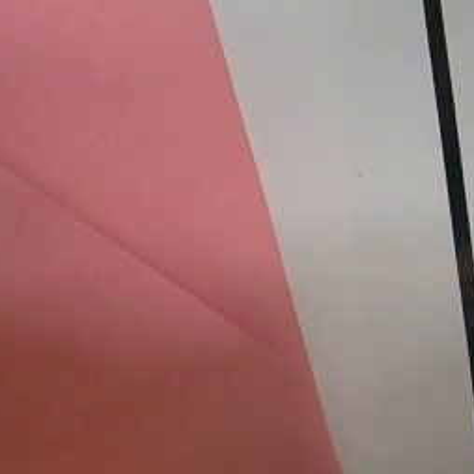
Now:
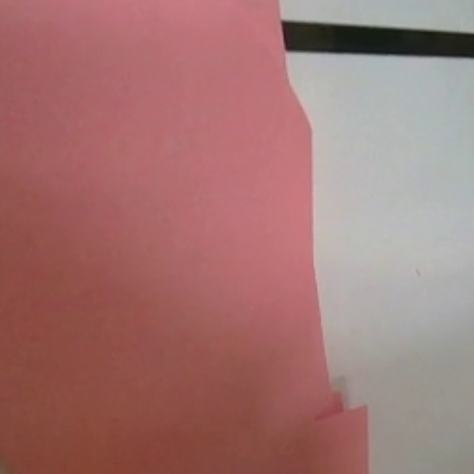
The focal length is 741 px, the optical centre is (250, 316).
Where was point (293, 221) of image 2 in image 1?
[212, 109]
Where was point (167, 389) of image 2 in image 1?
[70, 275]
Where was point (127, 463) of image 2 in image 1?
[28, 353]
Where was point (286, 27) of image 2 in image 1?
out of view
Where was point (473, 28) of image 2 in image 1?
out of view
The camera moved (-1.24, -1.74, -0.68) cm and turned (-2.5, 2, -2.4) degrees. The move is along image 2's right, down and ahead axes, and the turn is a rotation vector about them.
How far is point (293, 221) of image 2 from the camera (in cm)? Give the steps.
In image 1: (212, 109)
Lens distortion: small
With the camera's turn undone = (212, 109) rotated by (2.5, -2, 2.4) degrees = (195, 71)
Disparity in y = 71 - 221 = -150 px
Pixels from centre = 71 - 316 = -245 px
Depth = (focal length × move down - pixels from centre × move ahead) / disparity = (741 × (-1.74) - (-245) × (-0.68)) / (-150) = (-1289.34 - 166.6) / (-150) = -1455.94 / (-150) = 9.7 cm
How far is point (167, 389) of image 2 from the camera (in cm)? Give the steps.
In image 1: (70, 275)
Lens distortion: small
With the camera's turn undone = (70, 275) rotated by (2.5, -2, 2.4) degrees = (44, 234)
Disparity in y = 234 - 389 = -155 px
Pixels from centre = 234 - 316 = -82 px
Depth = (focal length × move down - pixels from centre × move ahead) / disparity = (741 × (-1.74) - (-82) × (-0.68)) / (-155) = (-1289.34 - 55.76) / (-155) = -1345.1 / (-155) = 8.7 cm
